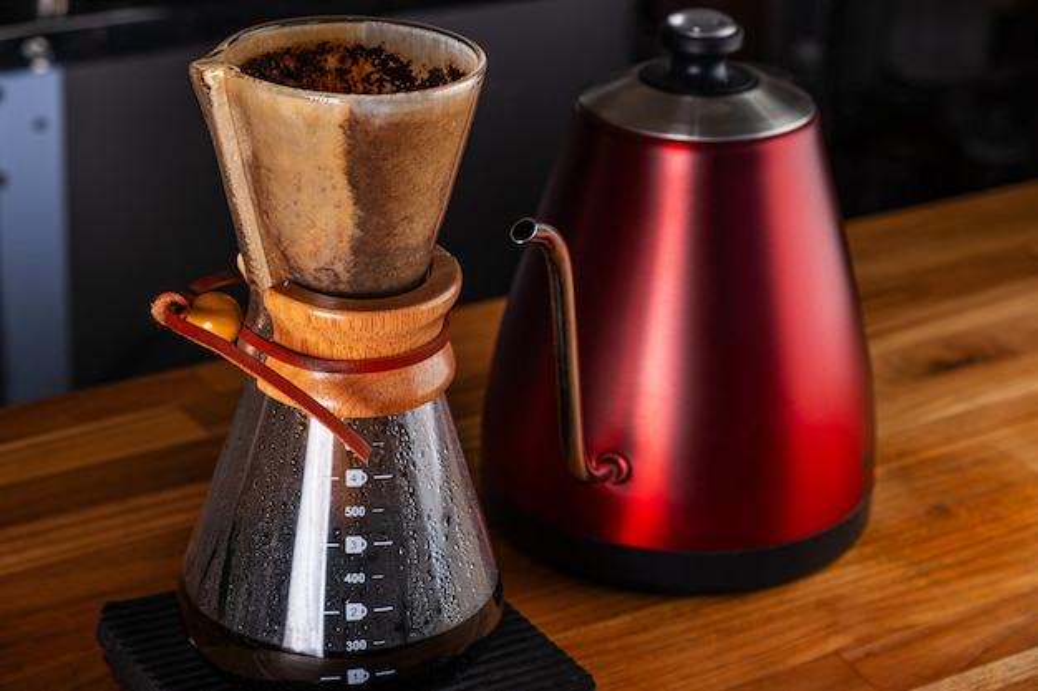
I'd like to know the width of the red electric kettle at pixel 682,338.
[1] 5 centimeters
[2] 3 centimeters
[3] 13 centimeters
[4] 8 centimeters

[3]

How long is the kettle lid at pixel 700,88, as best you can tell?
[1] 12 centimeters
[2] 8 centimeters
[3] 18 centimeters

[2]

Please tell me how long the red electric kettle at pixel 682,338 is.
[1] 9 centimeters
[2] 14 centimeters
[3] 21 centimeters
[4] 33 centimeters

[3]

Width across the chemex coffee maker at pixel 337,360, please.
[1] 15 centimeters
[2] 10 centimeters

[2]

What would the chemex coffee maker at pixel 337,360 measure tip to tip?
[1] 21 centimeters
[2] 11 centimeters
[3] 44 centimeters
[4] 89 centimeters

[1]

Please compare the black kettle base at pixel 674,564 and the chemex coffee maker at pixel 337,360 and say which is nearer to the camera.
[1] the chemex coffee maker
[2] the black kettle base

[1]

